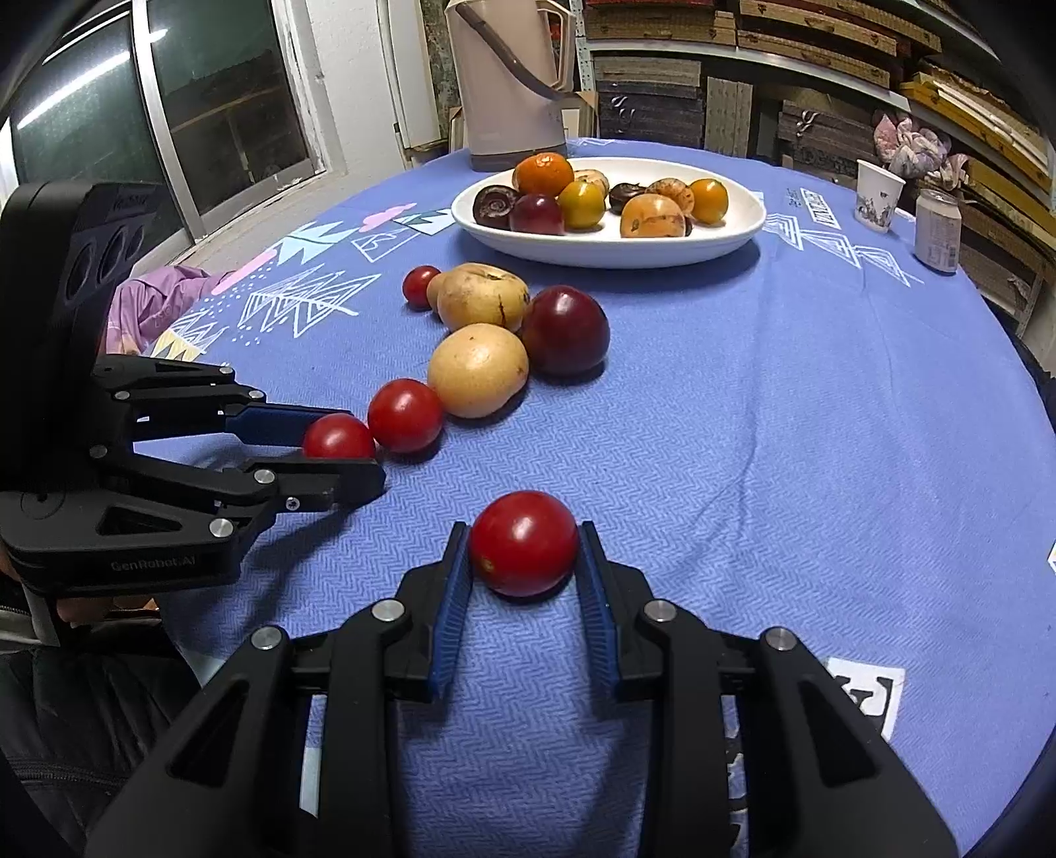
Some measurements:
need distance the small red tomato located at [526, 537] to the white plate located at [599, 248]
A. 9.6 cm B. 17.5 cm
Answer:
B. 17.5 cm
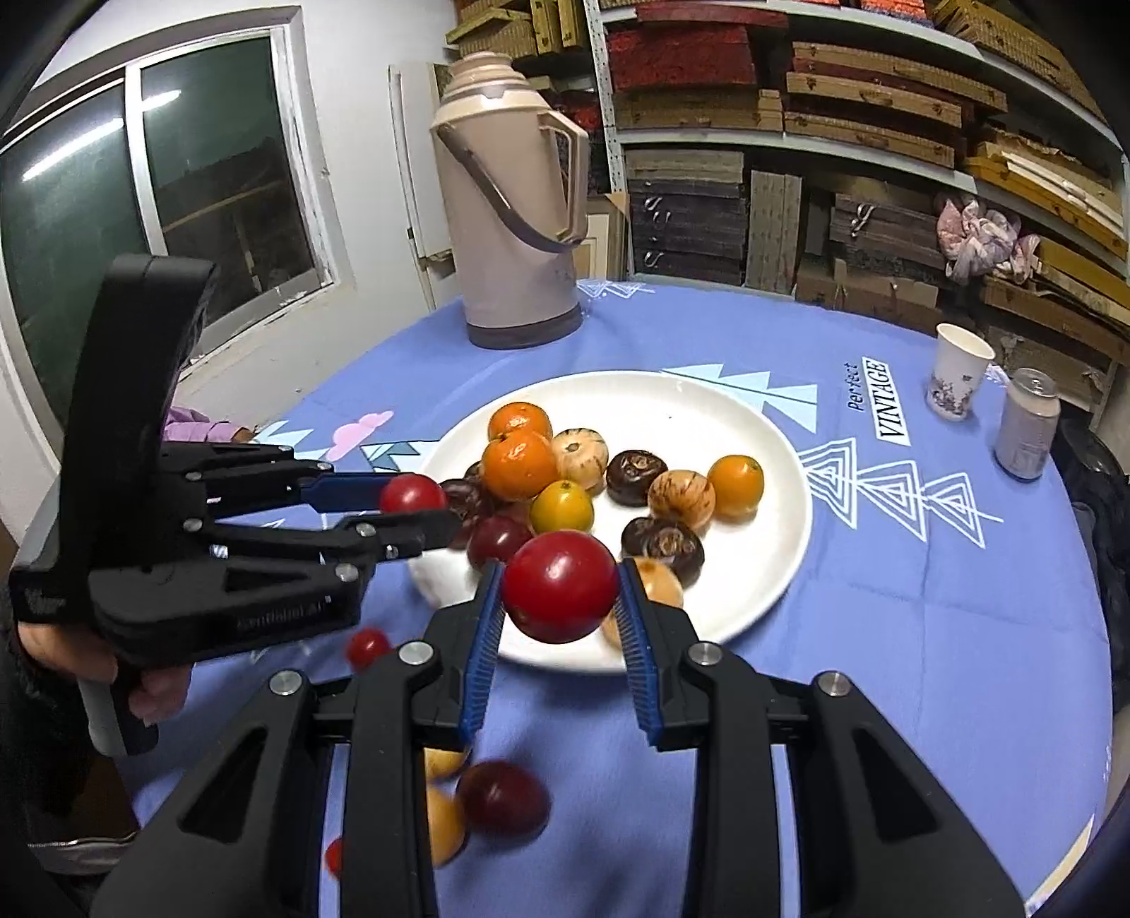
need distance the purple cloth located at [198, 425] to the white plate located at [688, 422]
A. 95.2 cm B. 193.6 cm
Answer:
A. 95.2 cm
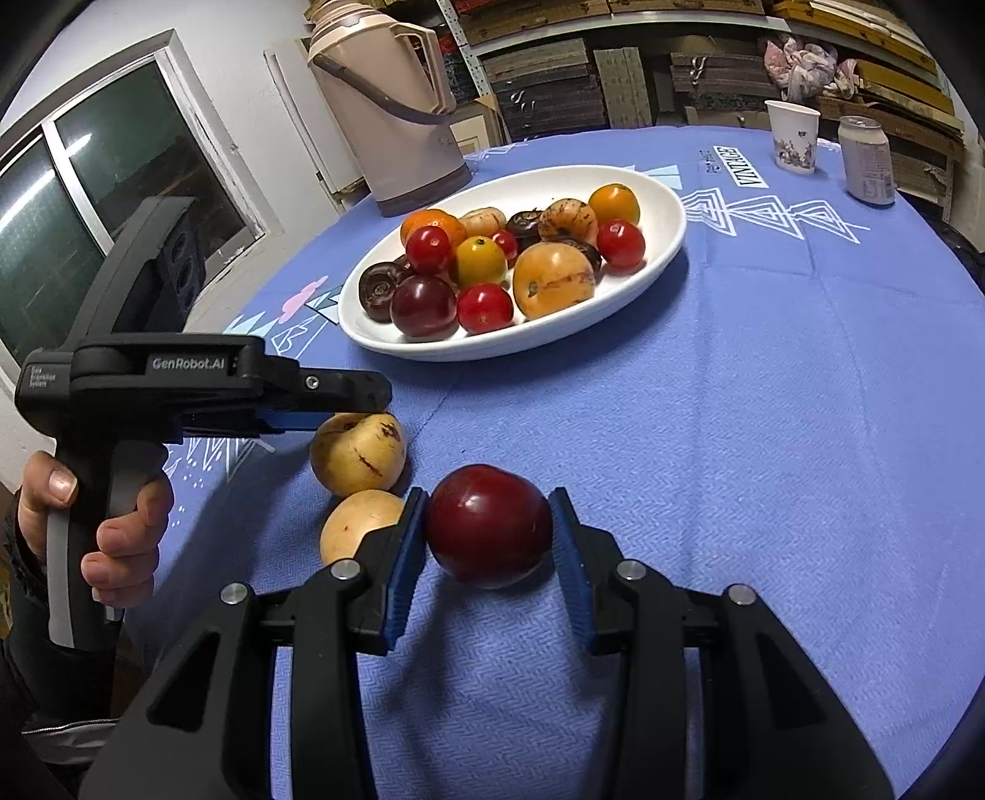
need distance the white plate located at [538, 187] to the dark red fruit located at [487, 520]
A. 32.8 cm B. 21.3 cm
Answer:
A. 32.8 cm
